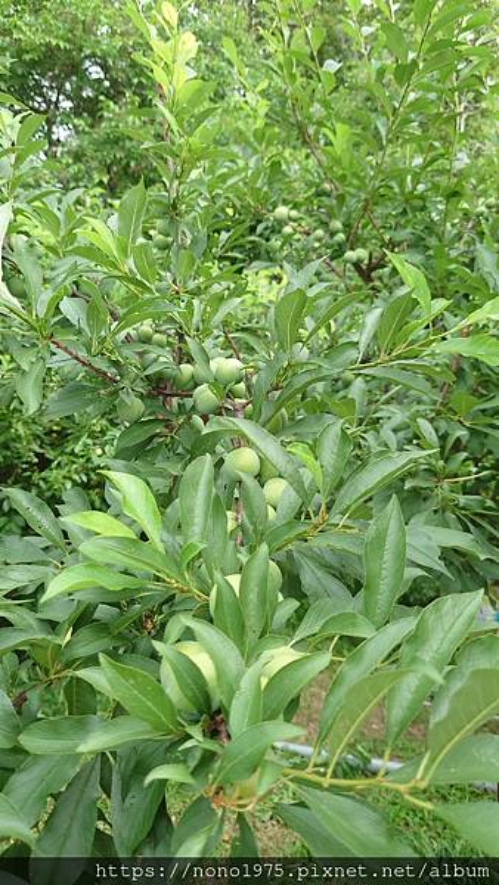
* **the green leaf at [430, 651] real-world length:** 93 mm.
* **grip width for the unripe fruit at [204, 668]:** 43 mm.
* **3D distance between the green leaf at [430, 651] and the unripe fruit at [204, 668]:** 136 mm.
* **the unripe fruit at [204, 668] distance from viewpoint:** 631 mm.
